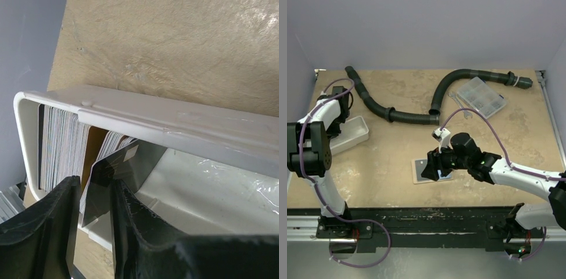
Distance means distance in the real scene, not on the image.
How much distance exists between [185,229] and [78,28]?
0.174 meters

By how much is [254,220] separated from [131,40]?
0.145m

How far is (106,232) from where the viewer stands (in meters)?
0.170

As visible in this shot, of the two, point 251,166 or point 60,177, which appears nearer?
point 251,166

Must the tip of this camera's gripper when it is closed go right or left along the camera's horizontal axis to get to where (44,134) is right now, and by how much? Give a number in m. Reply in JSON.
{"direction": "left", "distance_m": 0.040}

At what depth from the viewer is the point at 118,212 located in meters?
0.092

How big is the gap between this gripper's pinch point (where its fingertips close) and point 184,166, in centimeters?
7.0

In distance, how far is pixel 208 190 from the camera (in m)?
0.181

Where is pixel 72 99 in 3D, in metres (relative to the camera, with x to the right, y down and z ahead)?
(-0.042, -0.025, 0.153)

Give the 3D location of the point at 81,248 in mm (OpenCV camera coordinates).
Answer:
(-76, 143, 317)

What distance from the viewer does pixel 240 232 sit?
7.04 inches

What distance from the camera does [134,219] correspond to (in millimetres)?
84

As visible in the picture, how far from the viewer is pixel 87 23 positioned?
0.188 metres

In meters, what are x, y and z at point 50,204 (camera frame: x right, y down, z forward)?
(-0.035, 0.025, 0.094)

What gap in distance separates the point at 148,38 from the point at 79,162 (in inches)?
3.67

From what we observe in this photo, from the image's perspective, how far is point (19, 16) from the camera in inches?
8.51

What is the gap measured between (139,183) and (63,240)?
0.115m

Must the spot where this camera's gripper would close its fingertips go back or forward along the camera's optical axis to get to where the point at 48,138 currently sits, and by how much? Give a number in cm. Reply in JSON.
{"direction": "forward", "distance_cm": 2.3}

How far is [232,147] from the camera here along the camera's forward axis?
95 mm

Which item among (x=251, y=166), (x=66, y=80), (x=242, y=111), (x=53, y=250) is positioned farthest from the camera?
(x=66, y=80)

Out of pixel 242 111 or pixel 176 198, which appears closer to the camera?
pixel 242 111

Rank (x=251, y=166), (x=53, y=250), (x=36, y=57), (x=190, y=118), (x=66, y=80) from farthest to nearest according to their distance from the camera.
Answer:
(x=36, y=57) > (x=66, y=80) > (x=190, y=118) > (x=251, y=166) > (x=53, y=250)

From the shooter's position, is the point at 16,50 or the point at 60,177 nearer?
the point at 60,177

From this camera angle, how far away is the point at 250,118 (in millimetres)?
141

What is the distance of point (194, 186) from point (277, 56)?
0.096 m

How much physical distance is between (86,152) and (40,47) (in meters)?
0.166

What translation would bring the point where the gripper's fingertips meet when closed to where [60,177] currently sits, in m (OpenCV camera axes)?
(-0.032, 0.003, 0.033)
